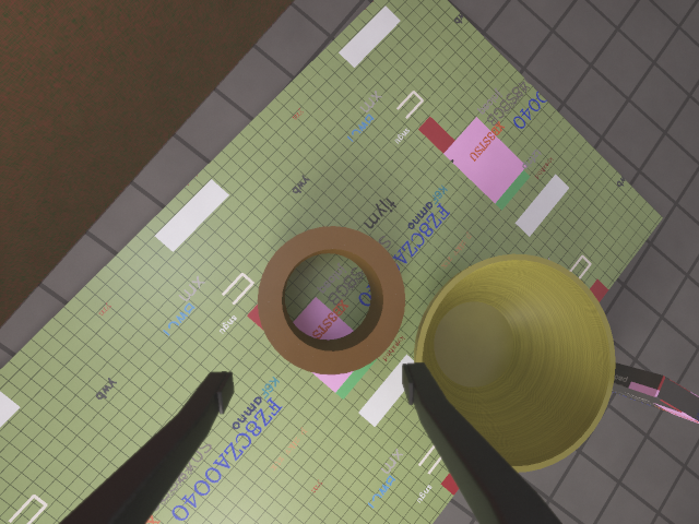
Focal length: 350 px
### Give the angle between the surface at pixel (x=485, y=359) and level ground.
~0°

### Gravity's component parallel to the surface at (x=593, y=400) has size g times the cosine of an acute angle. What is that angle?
~10°

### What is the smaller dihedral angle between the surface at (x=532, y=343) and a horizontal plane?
~54°

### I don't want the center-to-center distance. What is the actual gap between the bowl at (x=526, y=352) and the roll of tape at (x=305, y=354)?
~13 mm

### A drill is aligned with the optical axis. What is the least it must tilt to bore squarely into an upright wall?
~82°

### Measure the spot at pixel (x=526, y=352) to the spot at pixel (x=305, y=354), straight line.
~205 mm

